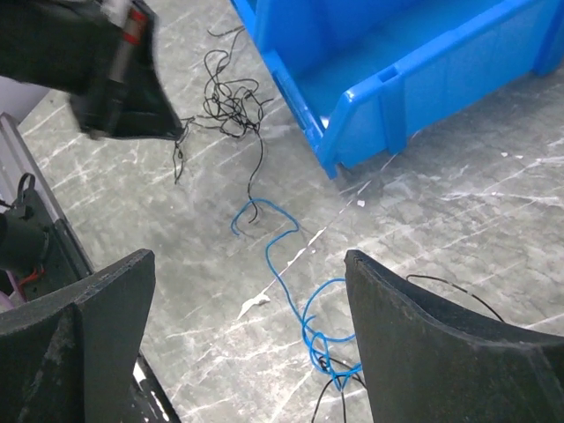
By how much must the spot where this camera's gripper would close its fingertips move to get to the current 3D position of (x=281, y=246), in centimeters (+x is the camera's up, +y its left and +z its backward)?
(-1.5, -1.3, -21.5)

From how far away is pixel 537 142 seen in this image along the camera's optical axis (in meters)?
0.317

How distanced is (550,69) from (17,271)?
58.3 cm

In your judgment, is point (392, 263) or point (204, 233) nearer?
point (392, 263)

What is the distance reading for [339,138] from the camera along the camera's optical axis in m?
0.290

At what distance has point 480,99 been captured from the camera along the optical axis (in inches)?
13.57

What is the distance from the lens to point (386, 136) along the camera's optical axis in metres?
0.324

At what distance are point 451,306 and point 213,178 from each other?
35.0cm

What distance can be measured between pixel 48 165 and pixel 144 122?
1.018ft

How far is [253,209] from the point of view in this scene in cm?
38.8

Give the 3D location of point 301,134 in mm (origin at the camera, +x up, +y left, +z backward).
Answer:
(80, -20, -397)

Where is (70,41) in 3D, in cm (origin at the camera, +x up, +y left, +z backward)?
(10.8, 13.5, -23.5)

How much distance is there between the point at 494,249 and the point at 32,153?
0.609 metres

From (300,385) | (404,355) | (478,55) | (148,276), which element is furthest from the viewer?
(300,385)

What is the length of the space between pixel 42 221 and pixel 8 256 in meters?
0.078

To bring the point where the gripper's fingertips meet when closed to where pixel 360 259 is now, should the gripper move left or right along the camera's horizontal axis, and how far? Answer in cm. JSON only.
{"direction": "right", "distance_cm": 4.0}

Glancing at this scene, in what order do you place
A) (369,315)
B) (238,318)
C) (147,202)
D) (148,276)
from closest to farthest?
(369,315)
(148,276)
(238,318)
(147,202)

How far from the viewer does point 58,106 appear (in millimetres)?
570

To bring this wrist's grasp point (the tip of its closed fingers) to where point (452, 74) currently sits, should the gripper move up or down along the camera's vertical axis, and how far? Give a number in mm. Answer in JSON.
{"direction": "up", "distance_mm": 120}

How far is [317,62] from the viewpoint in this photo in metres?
0.410

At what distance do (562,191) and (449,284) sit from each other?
0.109 metres

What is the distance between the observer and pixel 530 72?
13.29 inches

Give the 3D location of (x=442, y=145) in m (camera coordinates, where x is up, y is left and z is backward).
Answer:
(0.058, -0.141, -0.342)

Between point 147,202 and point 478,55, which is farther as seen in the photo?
point 147,202

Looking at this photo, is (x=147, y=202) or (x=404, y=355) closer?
(x=404, y=355)

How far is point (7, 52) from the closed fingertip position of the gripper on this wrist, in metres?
0.201

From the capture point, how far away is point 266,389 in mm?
324
